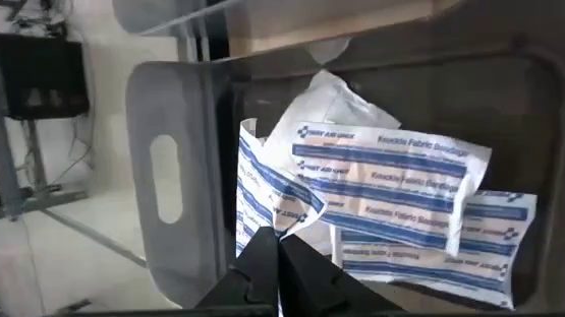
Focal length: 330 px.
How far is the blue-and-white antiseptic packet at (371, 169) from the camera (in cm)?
16.8
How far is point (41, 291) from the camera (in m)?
4.120
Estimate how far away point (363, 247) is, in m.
0.176
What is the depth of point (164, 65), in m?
0.184
